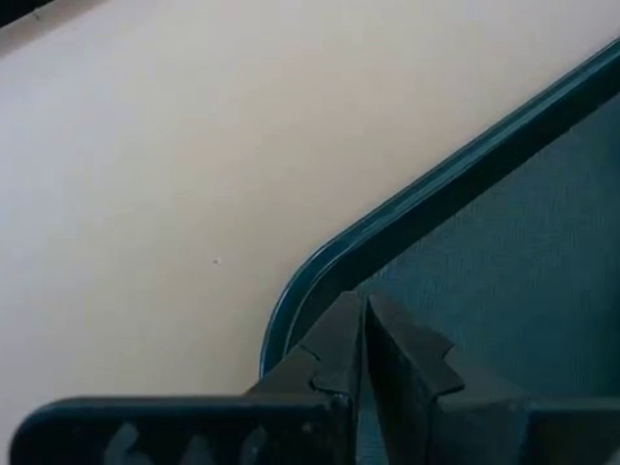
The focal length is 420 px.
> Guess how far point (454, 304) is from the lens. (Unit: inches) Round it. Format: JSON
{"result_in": 8}
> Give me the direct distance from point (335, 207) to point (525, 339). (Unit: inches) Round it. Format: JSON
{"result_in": 4}
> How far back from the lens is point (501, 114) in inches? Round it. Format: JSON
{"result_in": 9}
